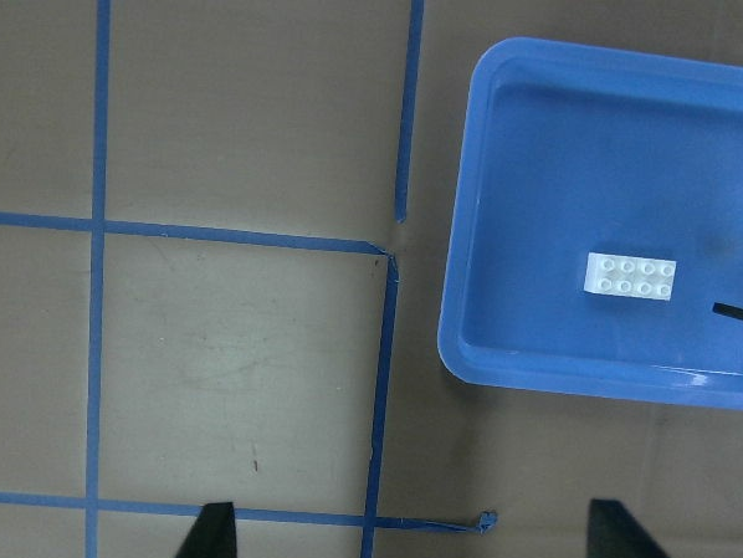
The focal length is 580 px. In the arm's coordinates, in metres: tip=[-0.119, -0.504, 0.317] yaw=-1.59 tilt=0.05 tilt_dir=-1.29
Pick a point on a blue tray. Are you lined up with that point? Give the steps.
Blue tray: pixel (599, 149)
Where the gripper would land: (370, 330)
Offset right in the picture ≈ 0.189 m
Offset up in the picture ≈ 0.146 m
Picture right, in the arm's axes = (cos(yaw), sin(yaw)) = (cos(-1.59), sin(-1.59)) = (-0.019, -1.000)
Picture up, in the arm's axes = (-sin(yaw), cos(yaw)) = (1.000, -0.019)
Move = offset right × picture right + offset up × picture up = 0.189 × (-0.019, -1.000) + 0.146 × (1.000, -0.019) = (0.142, -0.192) m
New position = tip + move = (-0.119, -0.504) + (0.142, -0.192) = (0.023, -0.696) m
Length of the move = √(0.142² + (-0.192)²) = 0.239 m
Lined up (within 0.02 m)? 0.239 ≥ 0.02, so no
